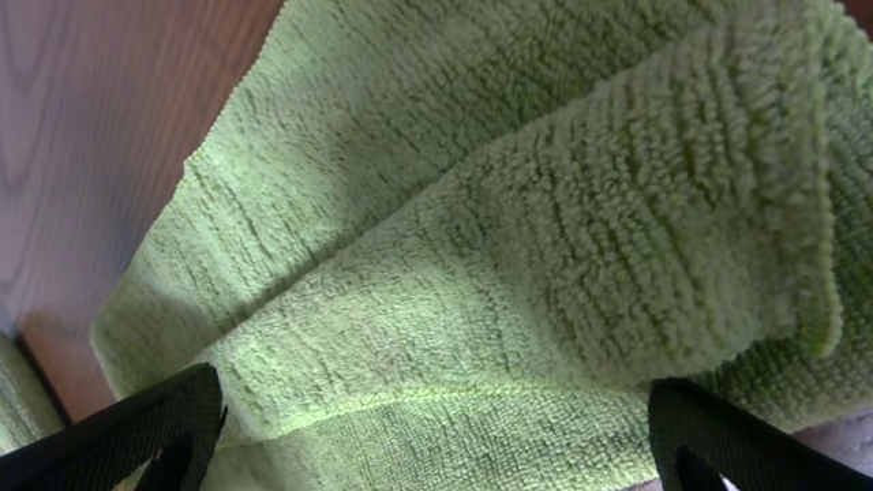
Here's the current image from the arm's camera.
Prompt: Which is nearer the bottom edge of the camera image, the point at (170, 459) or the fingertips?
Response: the point at (170, 459)

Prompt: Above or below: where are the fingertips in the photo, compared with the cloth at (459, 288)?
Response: below

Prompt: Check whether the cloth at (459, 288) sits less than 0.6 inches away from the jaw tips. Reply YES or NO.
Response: NO

